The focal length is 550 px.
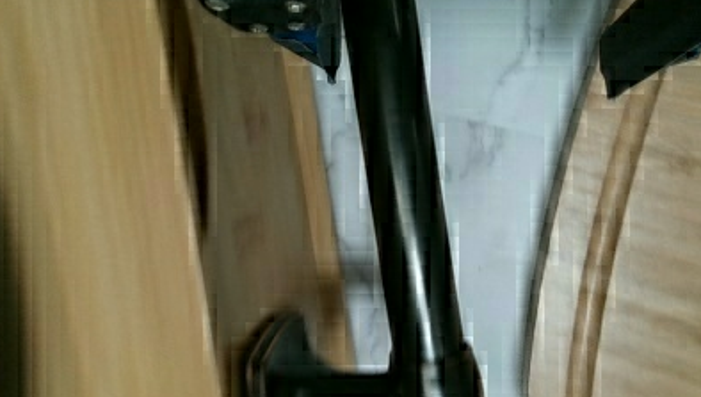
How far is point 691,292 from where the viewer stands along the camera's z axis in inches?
8.28

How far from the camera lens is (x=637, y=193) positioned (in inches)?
8.28

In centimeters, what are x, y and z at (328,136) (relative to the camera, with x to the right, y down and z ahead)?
(-1.0, -2.8, 24.9)

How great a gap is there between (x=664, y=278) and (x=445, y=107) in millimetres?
110

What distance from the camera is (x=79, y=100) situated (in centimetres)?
12.9

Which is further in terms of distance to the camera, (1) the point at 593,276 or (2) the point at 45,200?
(1) the point at 593,276

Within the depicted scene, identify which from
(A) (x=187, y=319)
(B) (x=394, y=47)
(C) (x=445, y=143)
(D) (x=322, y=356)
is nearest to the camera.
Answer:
(A) (x=187, y=319)

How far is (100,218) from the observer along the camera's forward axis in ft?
0.429

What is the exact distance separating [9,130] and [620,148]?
0.659ft

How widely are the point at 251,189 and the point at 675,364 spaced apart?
177 millimetres

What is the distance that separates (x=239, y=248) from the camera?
0.155m

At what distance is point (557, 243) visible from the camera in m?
0.218

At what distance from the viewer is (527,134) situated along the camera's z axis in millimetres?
231

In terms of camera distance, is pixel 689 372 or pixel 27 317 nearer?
pixel 27 317

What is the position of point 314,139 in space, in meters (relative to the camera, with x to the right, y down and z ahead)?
(-0.016, -0.026, 0.240)

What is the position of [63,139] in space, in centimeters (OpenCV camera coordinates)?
(-6.8, -1.4, 13.1)

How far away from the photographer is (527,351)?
232mm

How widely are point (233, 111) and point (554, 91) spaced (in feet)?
0.447

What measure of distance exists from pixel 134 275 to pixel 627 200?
0.178m

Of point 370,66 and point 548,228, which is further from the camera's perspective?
point 548,228

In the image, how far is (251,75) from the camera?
185mm

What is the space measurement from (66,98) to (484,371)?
0.199 meters

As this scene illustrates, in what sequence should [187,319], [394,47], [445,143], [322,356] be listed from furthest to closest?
[445,143], [322,356], [394,47], [187,319]
